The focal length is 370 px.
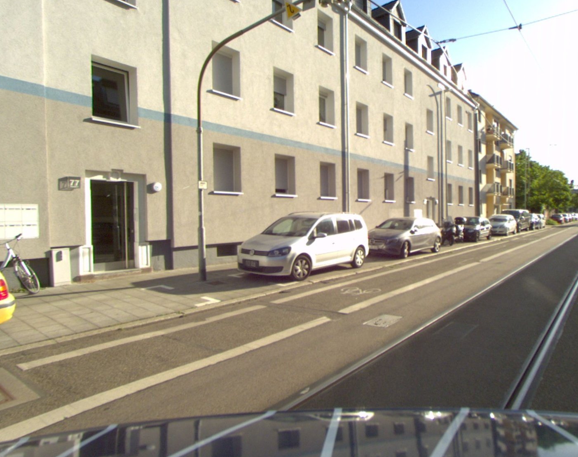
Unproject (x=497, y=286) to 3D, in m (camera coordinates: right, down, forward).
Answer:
(4.89, 1.35, 8.14)

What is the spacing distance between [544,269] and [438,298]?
557 cm

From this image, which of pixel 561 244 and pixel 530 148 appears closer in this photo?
pixel 561 244

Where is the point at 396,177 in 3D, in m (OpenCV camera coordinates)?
(6.01, -2.80, 19.83)

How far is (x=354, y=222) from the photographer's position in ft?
36.3

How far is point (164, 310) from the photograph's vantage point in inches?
289

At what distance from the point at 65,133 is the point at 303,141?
25.4 feet

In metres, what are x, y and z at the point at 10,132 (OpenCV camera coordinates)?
(-5.38, -1.91, 8.19)

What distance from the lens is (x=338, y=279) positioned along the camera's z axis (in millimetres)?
10008

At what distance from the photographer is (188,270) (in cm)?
1107

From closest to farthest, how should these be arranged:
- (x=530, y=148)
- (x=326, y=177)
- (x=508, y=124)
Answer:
(x=326, y=177)
(x=508, y=124)
(x=530, y=148)

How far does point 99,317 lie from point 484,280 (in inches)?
332

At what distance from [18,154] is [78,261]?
251cm

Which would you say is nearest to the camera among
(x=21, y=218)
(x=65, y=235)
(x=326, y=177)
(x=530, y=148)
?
(x=21, y=218)

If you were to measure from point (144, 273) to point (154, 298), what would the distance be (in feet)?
7.41

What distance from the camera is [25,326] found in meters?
6.50

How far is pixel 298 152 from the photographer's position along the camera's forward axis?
14.2 m

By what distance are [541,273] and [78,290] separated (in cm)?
1163

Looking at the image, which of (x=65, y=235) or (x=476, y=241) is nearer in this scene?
(x=65, y=235)

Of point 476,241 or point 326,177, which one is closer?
point 326,177

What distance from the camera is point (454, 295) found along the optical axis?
292 inches

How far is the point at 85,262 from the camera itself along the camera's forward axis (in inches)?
369

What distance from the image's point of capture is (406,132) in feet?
70.5
